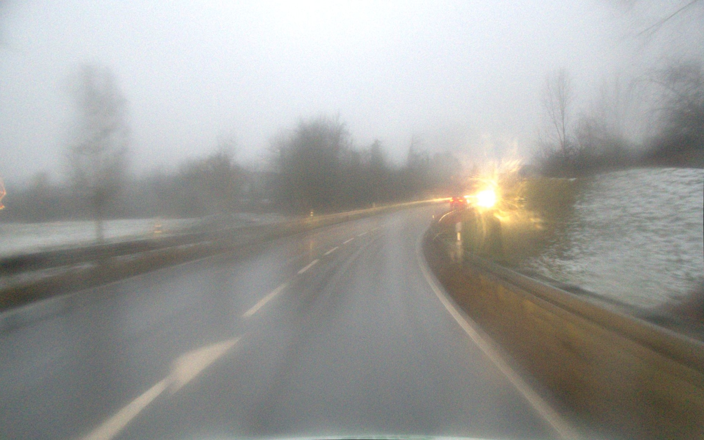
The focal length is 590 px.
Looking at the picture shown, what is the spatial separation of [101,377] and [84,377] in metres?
0.19

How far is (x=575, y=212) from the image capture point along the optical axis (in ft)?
83.4

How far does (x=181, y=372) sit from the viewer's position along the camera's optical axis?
585cm

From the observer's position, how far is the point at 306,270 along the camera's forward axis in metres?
15.8

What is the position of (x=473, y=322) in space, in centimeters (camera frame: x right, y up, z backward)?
(171, -148, -872)

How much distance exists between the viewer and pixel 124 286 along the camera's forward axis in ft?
40.5

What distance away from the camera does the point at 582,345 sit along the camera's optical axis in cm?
745

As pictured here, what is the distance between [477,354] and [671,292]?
15.1 meters

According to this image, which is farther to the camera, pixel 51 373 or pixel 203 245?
pixel 203 245

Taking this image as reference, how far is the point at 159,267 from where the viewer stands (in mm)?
16241

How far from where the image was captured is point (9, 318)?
27.9 feet

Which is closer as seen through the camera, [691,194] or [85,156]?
[85,156]

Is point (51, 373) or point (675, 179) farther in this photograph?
point (675, 179)

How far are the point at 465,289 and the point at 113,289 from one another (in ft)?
24.2

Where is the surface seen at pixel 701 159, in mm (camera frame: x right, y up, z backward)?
(15596, 2465, -26850)

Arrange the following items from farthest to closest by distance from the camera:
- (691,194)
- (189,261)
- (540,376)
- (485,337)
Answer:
(691,194) → (189,261) → (485,337) → (540,376)

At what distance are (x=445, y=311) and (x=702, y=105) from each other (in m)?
27.0

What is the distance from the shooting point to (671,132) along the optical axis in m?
32.4

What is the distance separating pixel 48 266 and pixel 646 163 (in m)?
26.5

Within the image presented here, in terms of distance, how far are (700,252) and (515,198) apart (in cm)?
1982

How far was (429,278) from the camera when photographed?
14.8 meters

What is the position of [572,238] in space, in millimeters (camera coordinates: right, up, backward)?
(8663, -864, -23900)

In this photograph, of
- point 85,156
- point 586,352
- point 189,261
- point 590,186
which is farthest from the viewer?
point 590,186
